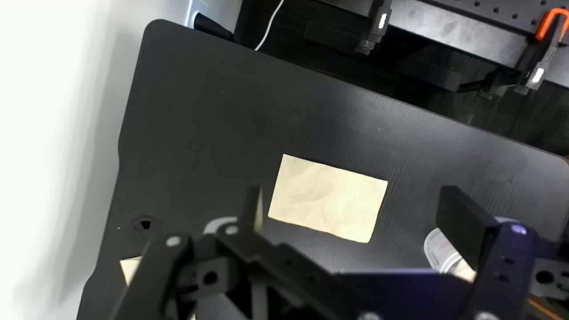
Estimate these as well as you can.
1. How distant is the point at [424, 182] from the worktop at [213, 111] in meters? Just the number.
0.344
2. I'm trying to figure out if the worktop at [213, 111] or the point at [305, 56] is closer to the camera. Which?
worktop at [213, 111]
3. Given the point at [424, 182] and the point at [278, 38], return the one closer to the camera.
point at [424, 182]
